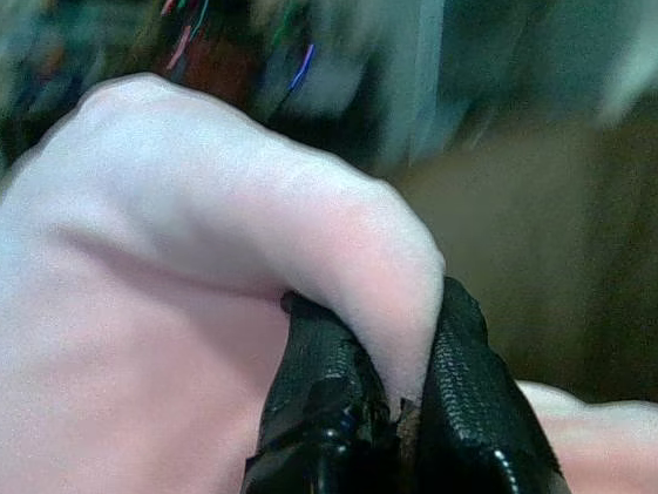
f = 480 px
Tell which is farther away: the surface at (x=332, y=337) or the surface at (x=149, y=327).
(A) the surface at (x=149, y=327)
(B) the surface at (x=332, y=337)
(A) the surface at (x=149, y=327)

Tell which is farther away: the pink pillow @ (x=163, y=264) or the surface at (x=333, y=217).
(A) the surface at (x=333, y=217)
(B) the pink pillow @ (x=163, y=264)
(B) the pink pillow @ (x=163, y=264)

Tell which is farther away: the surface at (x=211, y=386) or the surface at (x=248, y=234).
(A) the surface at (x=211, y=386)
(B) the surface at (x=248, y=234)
(A) the surface at (x=211, y=386)

